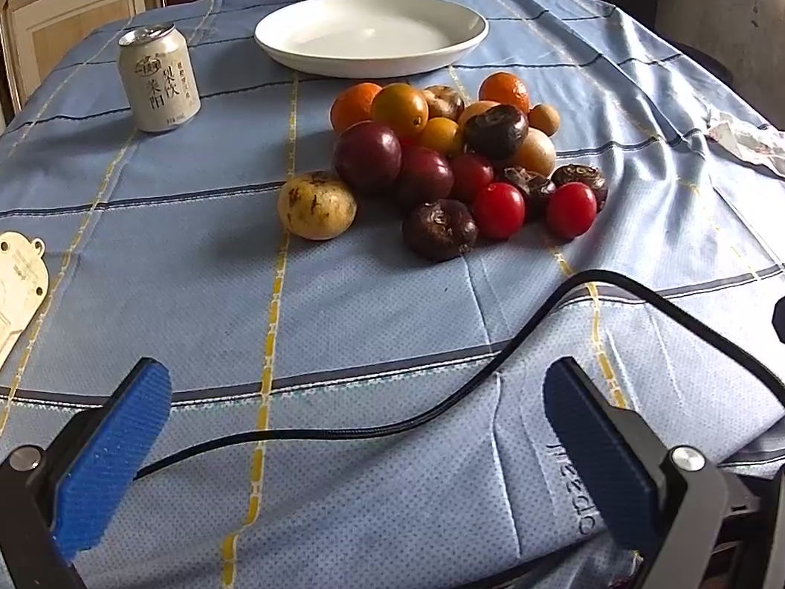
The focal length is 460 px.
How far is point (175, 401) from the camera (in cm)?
19.1
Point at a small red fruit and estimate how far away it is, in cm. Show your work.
Pixel: (496, 207)
Edge pixels: (491, 184), (508, 237)
Apparent span = sqrt((508 - 491)**2 + (237 - 184)**2) = 56 px
True span ~ 3.2 cm
Depth = focal length * true span / apparent span = 460 * 3.2 / 56 = 26.3 cm
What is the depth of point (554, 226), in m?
0.255
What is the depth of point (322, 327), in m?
0.218
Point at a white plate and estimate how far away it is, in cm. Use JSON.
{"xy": [340, 36], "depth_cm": 51.5}
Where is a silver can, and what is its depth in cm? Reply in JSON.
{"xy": [154, 56], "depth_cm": 33.5}
